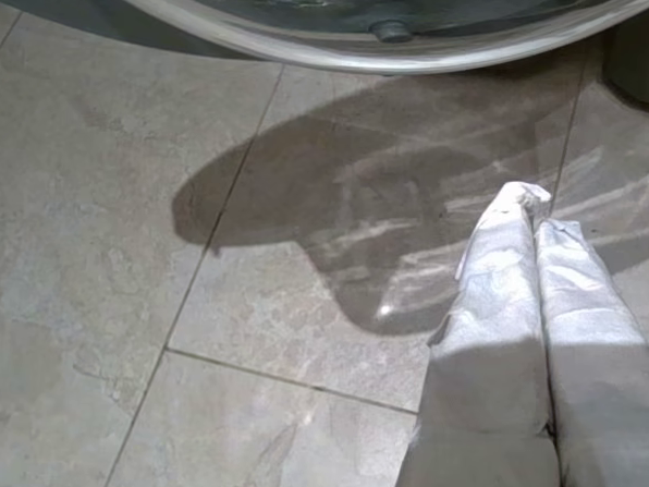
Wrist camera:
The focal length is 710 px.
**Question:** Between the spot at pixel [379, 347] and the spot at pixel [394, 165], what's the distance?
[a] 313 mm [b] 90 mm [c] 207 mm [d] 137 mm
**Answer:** c

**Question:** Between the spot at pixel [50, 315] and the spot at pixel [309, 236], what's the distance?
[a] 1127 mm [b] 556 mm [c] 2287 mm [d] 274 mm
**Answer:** d

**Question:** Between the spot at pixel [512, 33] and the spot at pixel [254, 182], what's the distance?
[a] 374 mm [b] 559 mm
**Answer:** b

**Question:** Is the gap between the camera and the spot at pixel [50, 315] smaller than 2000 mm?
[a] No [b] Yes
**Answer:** b

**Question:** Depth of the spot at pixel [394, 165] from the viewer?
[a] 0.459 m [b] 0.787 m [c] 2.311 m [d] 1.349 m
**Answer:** b

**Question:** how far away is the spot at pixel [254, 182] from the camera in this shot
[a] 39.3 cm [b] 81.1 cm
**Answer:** b

